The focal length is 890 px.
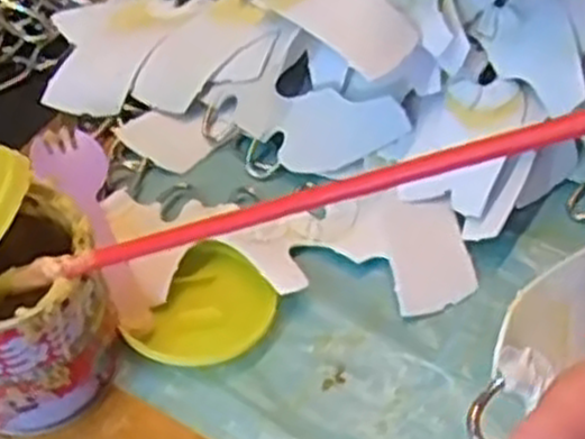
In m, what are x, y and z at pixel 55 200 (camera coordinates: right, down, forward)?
(-0.084, -0.007, 0.311)

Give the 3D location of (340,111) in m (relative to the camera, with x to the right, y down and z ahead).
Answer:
(0.021, -0.048, 0.398)

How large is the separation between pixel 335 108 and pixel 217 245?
0.08 metres

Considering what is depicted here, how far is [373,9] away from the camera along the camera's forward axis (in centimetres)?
37.3

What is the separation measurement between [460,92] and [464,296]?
8.9 cm

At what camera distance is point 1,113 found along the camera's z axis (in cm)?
43.7

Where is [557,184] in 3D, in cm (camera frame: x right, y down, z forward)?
(12.0, -1.6, 40.5)

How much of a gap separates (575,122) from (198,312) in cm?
18.4

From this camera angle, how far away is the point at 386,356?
1.140 ft

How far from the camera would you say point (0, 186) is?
271mm

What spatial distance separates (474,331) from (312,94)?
0.419ft

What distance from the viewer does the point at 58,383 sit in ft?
1.00

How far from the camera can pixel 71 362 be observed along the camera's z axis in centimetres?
30.2

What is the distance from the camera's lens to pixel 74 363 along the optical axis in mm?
307

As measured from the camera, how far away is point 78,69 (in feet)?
1.40

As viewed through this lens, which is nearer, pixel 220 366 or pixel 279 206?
pixel 279 206

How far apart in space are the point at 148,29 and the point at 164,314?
6.49 inches

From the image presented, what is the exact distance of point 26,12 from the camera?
18.58 inches

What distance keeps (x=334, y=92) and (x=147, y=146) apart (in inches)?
3.52
